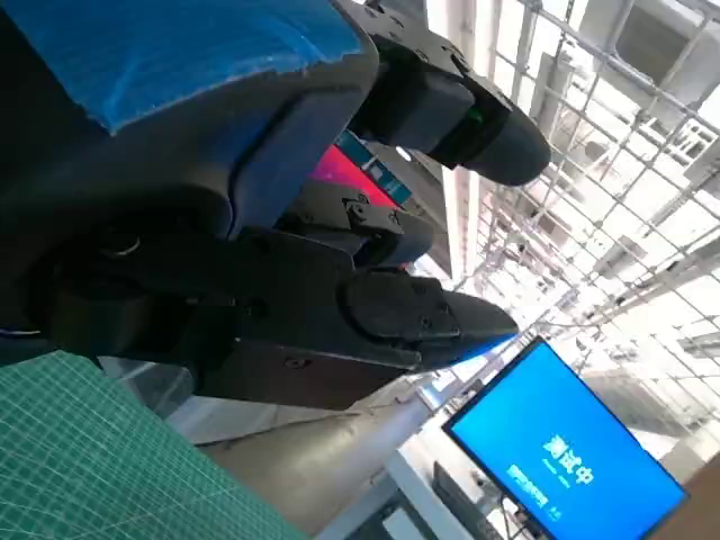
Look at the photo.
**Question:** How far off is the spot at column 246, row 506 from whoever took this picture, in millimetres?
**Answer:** 448

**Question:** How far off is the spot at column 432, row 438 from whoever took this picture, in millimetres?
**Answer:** 1270

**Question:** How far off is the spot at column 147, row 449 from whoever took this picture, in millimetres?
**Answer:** 388

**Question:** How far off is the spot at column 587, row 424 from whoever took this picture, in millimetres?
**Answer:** 1028

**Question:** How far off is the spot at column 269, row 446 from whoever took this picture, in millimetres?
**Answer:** 1883

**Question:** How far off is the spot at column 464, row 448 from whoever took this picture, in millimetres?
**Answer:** 1045

